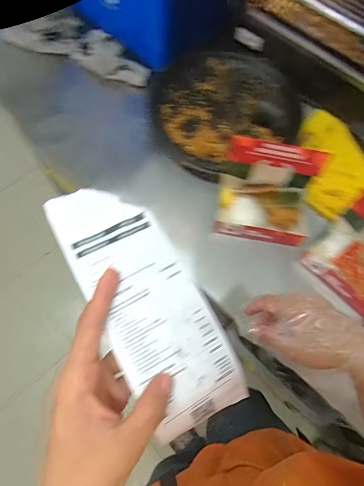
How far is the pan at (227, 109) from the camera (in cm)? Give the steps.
Endpoints: (149, 116), (301, 116)
Real size ≈ 35.6 cm
Apparent size = 301 - 149 = 152 px
Focal length ≈ 330 px
Distance = focal length * real size / apparent size = 330 * 35.6 / 152 = 77.3 cm
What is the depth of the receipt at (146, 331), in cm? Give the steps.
Endpoints: (79, 189), (206, 420)
Real size ≈ 21.1 cm
Apparent size = sqrt((206 - 79)^2 + (420 - 189)^2) = 264 px
Distance = focal length * real size / apparent size = 330 * 21.1 / 264 = 26.4 cm
